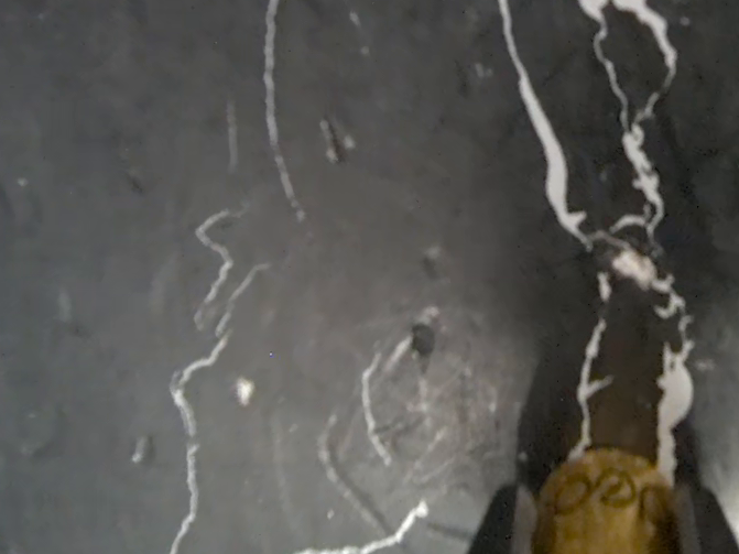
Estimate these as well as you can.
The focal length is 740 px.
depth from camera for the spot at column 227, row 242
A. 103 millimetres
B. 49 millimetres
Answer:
A.
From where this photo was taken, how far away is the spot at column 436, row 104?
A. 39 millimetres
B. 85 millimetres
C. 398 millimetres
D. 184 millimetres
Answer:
B.
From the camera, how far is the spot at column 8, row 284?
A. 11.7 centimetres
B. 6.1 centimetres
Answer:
A.
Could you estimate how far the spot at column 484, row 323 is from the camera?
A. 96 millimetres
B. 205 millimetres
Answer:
A.
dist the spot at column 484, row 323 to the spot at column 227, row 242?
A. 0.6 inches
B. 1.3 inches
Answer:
B.
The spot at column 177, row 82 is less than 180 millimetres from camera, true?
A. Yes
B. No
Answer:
A.
